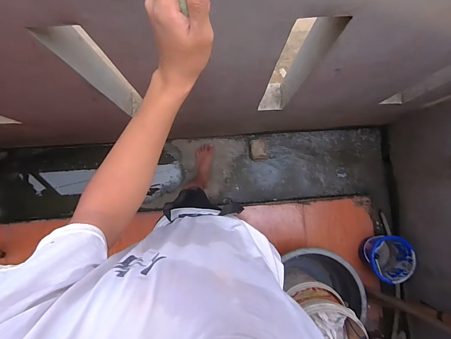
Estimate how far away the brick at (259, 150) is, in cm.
162.2
